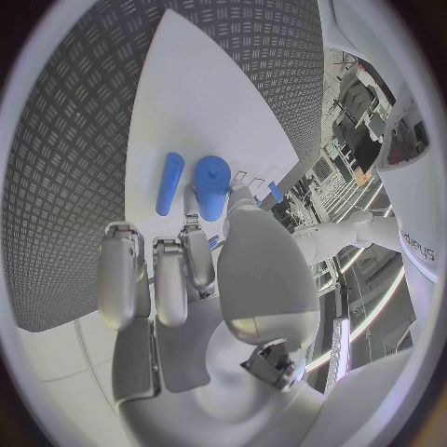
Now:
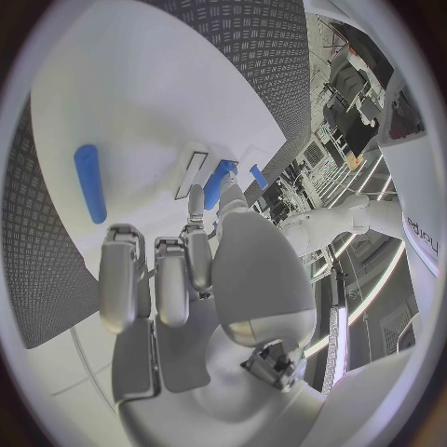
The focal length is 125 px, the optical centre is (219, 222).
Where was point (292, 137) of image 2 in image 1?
[303, 153]
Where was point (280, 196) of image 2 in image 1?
[288, 210]
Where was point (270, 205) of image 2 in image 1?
[278, 217]
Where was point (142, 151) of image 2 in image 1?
[187, 162]
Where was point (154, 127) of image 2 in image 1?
[200, 144]
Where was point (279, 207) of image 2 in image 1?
[287, 220]
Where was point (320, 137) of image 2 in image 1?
[329, 152]
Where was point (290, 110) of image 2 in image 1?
[303, 132]
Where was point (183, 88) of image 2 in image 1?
[227, 116]
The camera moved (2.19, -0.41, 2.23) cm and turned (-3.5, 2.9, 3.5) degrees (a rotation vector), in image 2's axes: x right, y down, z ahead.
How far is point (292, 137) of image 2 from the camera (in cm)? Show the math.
Match in image 1: (303, 153)
Lens distortion: too large to triangulate
Depth: about 27.6 cm
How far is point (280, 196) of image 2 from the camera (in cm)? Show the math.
Match in image 1: (288, 210)
Lens distortion: too large to triangulate
Depth: about 162.1 cm
